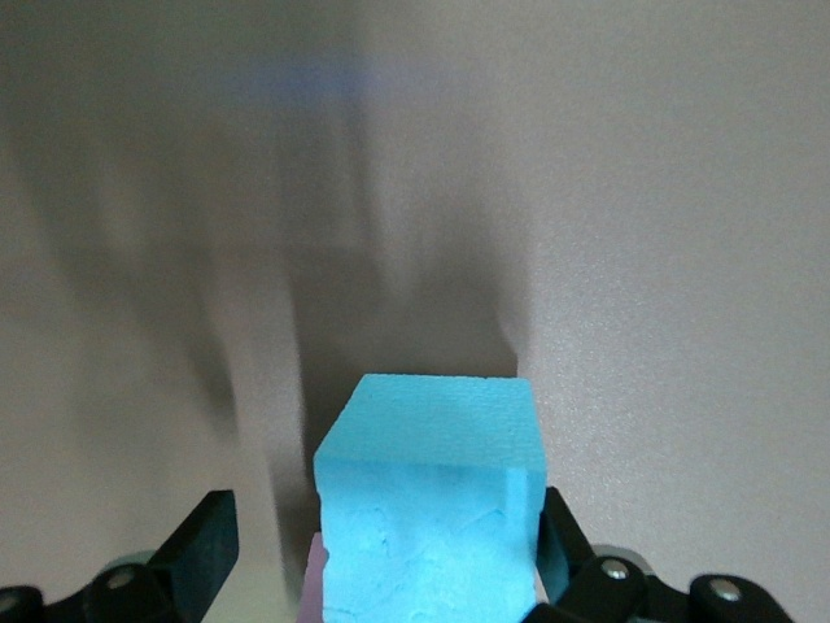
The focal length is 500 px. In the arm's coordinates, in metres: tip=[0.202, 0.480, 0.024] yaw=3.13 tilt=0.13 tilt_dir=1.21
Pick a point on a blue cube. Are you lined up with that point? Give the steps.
Blue cube: pixel (428, 521)
Going straight down, the gripper lands at: (384, 496)
Gap right in the image ≈ 0.015 m
Gap up in the image ≈ 0.013 m (as if seen from straight overhead; perspective puts the point's pixel below the landing spot)
Image right, in the arm's axes = (cos(yaw), sin(yaw)) = (cos(3.13), sin(3.13)) = (-1.000, 0.012)
Image up, in the arm's axes = (-sin(yaw), cos(yaw)) = (-0.012, -1.000)
Move = gap right × image right + gap up × image up = 0.015 × (-1.000, 0.012) + 0.013 × (-0.012, -1.000) = (-0.015, -0.013) m
New position = tip + move = (0.202, 0.480) + (-0.015, -0.013) = (0.187, 0.467) m
Distance to move = √((-0.015)² + (-0.013)²) = 0.01985 m
Lined up (within 0.02 m)? 0.01985 < 0.02, so yes
